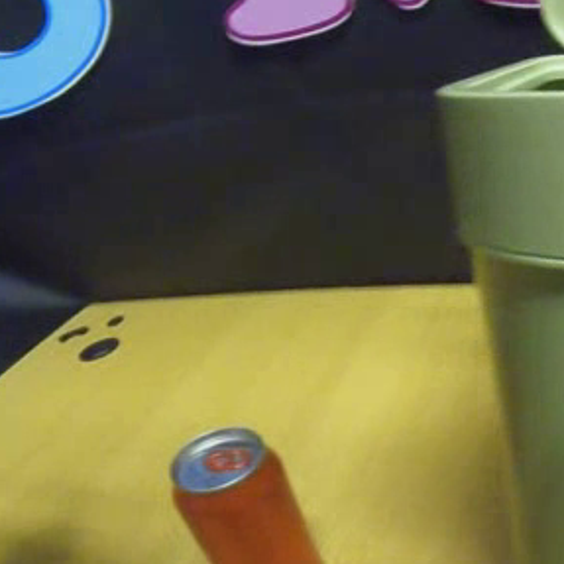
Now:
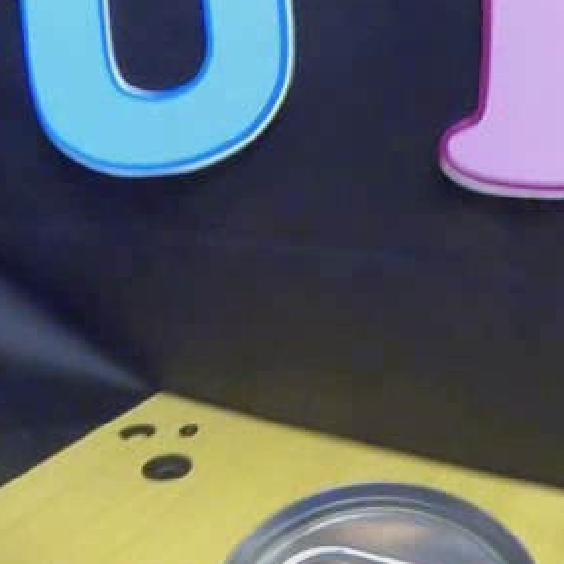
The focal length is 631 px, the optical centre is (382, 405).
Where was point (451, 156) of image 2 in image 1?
[233, 29]
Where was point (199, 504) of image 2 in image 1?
[129, 369]
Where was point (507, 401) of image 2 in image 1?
[348, 213]
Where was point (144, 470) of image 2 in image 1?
[80, 357]
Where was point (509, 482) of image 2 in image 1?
[385, 287]
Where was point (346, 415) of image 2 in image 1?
[234, 268]
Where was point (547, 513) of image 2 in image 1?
[421, 301]
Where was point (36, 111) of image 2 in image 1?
out of view
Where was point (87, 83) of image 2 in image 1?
out of view
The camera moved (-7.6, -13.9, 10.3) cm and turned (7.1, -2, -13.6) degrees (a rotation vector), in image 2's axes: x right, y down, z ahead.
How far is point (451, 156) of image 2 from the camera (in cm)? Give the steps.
In image 1: (233, 29)
Lens distortion: too large to triangulate
Depth by eye ~ 39.3 cm
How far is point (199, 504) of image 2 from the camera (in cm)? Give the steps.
In image 1: (129, 369)
Lens distortion: too large to triangulate
Depth by eye ~ 59.5 cm
